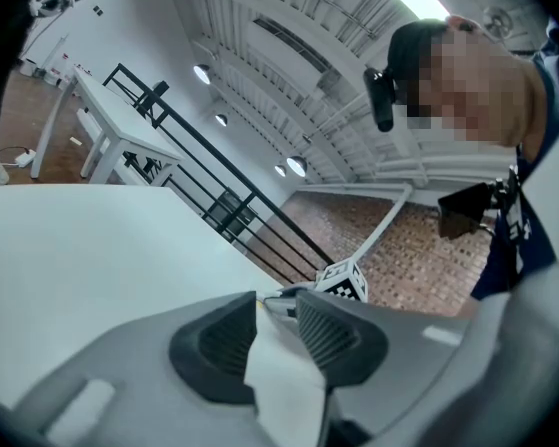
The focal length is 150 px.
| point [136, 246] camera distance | 0.5 feet |
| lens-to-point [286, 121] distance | 11.6 feet |
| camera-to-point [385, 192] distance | 7.3 feet |
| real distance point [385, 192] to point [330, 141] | 5.4 feet |
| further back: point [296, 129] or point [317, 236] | Point [296, 129] |
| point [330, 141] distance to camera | 9.8 feet |
